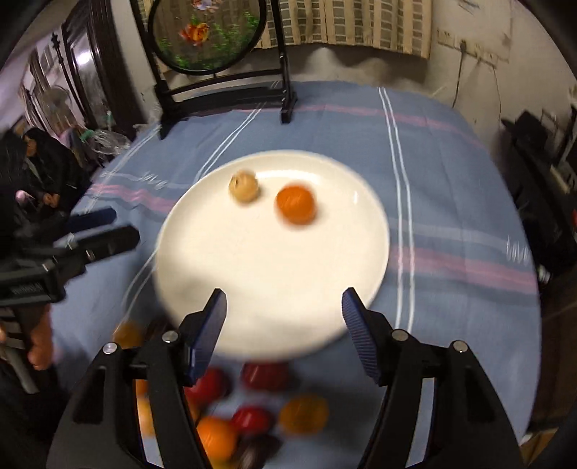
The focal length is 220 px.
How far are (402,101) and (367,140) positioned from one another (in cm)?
22.6

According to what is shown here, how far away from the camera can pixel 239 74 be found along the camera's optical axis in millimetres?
398

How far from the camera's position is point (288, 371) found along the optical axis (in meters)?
0.171

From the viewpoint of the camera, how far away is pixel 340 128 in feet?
1.194

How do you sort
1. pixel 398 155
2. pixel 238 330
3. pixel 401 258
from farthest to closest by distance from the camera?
pixel 398 155 → pixel 401 258 → pixel 238 330

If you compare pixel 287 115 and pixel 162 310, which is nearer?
pixel 162 310

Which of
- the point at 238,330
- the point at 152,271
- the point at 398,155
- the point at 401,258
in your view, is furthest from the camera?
the point at 398,155

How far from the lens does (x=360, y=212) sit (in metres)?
0.236

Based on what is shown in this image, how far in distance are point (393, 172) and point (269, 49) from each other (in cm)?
97.4

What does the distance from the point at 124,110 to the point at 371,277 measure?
1.783 meters

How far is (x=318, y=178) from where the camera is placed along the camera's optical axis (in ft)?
0.912

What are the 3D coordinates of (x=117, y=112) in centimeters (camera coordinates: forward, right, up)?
(103.0, -117.3, 86.2)

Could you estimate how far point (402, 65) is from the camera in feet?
2.225

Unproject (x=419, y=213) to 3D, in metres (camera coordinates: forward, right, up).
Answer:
(0.237, 0.165, 0.028)

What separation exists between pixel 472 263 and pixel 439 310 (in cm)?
7.5

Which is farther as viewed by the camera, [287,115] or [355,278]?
[287,115]

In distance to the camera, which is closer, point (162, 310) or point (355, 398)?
point (355, 398)

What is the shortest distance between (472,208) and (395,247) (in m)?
0.149

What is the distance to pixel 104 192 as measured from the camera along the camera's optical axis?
373 mm

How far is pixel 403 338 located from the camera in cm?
6.9

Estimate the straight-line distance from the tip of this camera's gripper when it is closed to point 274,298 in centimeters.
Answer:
8.7

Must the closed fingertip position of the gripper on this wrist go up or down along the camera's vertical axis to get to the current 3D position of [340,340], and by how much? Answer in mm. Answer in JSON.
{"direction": "down", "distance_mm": 57}

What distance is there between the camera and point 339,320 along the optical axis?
0.169 m

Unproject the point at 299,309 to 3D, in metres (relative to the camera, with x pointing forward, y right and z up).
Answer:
(0.201, 0.013, -0.069)

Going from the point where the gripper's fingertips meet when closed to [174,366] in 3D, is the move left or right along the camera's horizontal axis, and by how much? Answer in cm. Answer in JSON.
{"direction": "left", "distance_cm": 3.8}

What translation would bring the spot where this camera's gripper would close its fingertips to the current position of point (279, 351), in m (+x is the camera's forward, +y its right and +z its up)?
(0.027, -0.006, -0.053)

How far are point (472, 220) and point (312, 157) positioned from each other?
0.779ft
